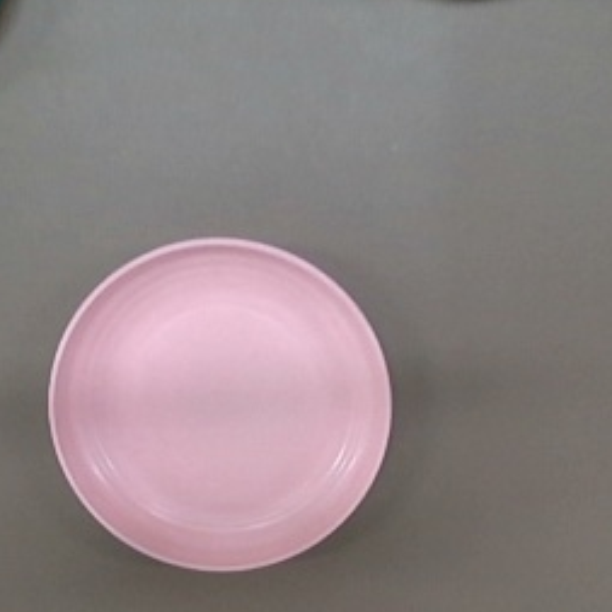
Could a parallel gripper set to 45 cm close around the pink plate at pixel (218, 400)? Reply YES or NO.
YES
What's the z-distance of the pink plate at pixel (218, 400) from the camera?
The pink plate at pixel (218, 400) sits about 22.3 in away.
